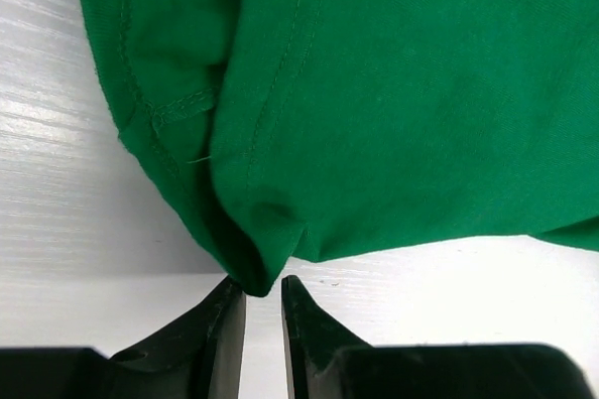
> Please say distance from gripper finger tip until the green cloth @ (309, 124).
Around 60 millimeters to the green cloth @ (309, 124).
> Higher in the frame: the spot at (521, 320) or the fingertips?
The fingertips are higher in the frame.
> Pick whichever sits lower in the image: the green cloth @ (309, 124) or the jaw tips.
In the image, the jaw tips appear lower than the green cloth @ (309, 124).
